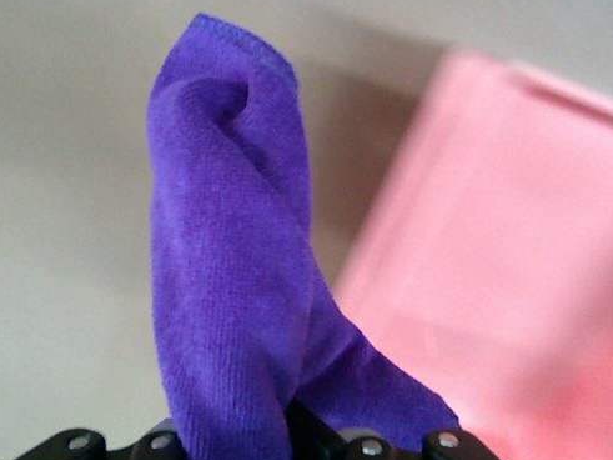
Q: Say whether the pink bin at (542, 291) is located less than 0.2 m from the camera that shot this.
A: Nope.
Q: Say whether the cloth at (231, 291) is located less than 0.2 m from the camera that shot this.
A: Yep.
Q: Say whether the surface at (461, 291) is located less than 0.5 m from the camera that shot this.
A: Yep.
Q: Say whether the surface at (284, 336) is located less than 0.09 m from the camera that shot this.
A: Nope.
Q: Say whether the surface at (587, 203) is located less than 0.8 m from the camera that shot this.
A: Yep.
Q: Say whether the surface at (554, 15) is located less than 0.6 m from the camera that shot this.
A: Yep.
